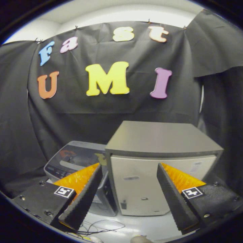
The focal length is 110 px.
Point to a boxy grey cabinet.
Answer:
(142,182)

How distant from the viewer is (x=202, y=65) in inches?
21.50

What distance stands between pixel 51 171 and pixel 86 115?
616mm

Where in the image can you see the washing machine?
[75,160]

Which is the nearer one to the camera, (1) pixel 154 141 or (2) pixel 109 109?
(1) pixel 154 141

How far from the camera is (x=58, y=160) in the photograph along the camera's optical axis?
593mm

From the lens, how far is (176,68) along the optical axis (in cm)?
72.4

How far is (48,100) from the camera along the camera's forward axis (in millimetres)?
921

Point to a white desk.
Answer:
[146,227]

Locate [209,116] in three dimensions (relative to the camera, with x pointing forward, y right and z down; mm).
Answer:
(633, 675, -43)

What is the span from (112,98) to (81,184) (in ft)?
2.735

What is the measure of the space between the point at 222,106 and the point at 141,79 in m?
0.664

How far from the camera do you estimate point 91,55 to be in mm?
761

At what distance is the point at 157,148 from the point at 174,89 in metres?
0.699

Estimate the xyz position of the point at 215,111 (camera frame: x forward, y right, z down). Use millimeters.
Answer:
(564, 672, -90)

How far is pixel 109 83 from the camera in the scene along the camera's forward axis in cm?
82.5

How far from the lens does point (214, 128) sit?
0.580 m

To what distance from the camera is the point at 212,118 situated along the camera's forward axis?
60.5 centimetres

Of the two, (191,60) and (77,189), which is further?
(191,60)

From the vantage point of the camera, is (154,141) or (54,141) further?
(54,141)
